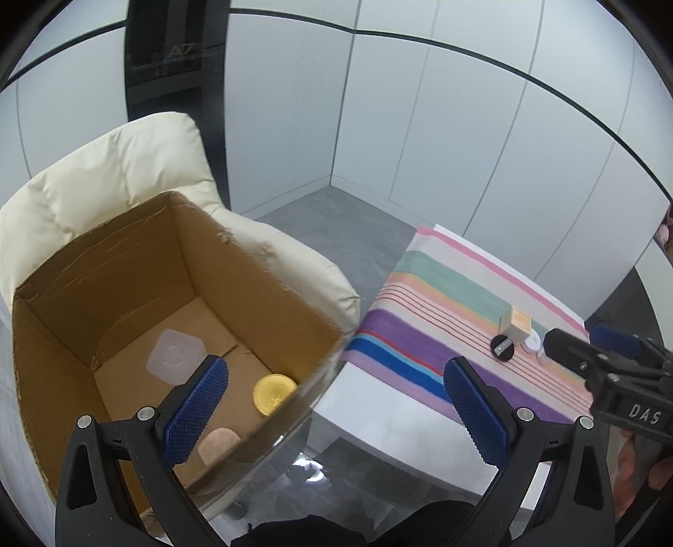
**If I drew a straight line from the spot at (404, 165) to the spot at (475, 297), how long would it be?
[A] 102 cm
[B] 215 cm
[C] 23 cm
[D] 48 cm**
[A] 102 cm

**At what distance from the camera does the spot at (404, 165) appear?
[A] 70 cm
[B] 124 cm
[C] 219 cm
[D] 387 cm**
[B] 124 cm

**Which lies at the greater depth: the spot at (473, 391) or the spot at (475, 297)?
[A] the spot at (473, 391)
[B] the spot at (475, 297)**
[B] the spot at (475, 297)

**Would you say the spot at (225, 153) sits under 210 cm away from the camera?
[A] Yes
[B] No**
[A] Yes

**Report the depth value at the spot at (457, 315).
[A] 66 cm
[B] 43 cm**
[B] 43 cm

**Taking the spot at (382, 388) as the reference, how far behind it is the spot at (493, 133) in depth?
[A] 78 cm
[B] 51 cm**
[B] 51 cm

